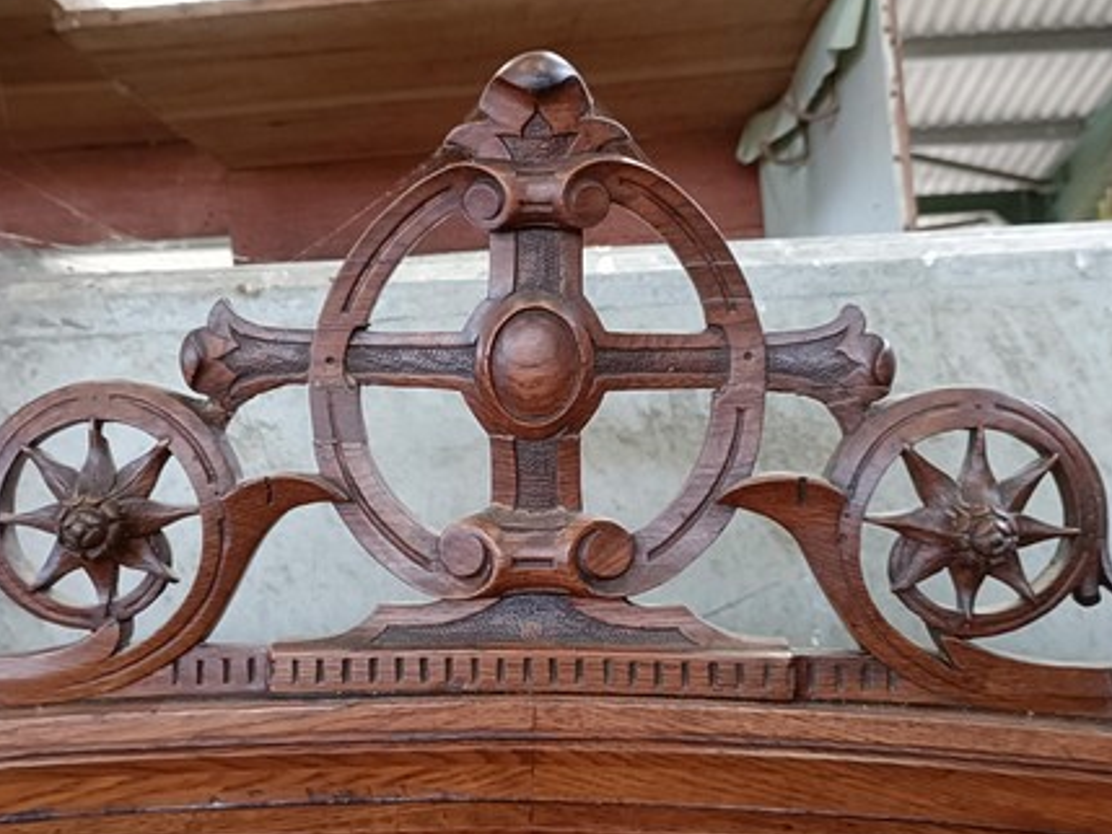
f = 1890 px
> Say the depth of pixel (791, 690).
80.0 cm.
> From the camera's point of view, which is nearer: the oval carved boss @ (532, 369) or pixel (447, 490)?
The oval carved boss @ (532, 369).
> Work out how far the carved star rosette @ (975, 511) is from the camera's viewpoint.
79.5 cm.
